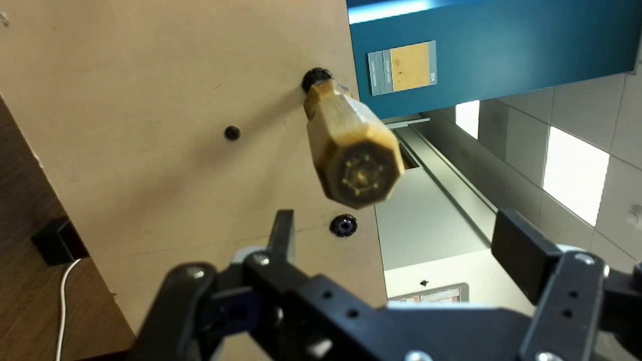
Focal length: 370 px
Comparing how far the surface at <541, 210> and the surface at <607, 259> are from the camera, the nearer is the surface at <607, 259>.
The camera depth at the surface at <457, 249> is 9.1 feet.
In camera coordinates, the surface at <249, 123> has a depth of 1.1 feet.
From the lens, the surface at <10, 93> is about 1.0 feet away.
From the camera's viewpoint, the farther of the surface at <563, 225> and the surface at <419, 148> is the surface at <419, 148>.
